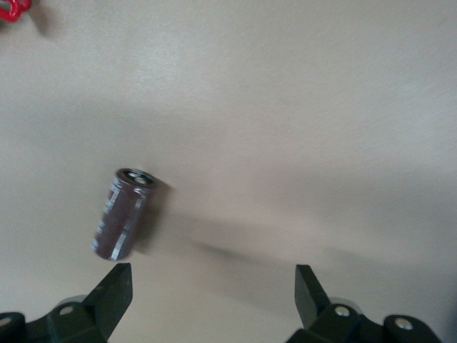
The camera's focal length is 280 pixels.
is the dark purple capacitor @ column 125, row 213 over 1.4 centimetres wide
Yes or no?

yes

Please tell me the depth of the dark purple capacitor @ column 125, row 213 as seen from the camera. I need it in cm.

Around 18.6 centimetres.

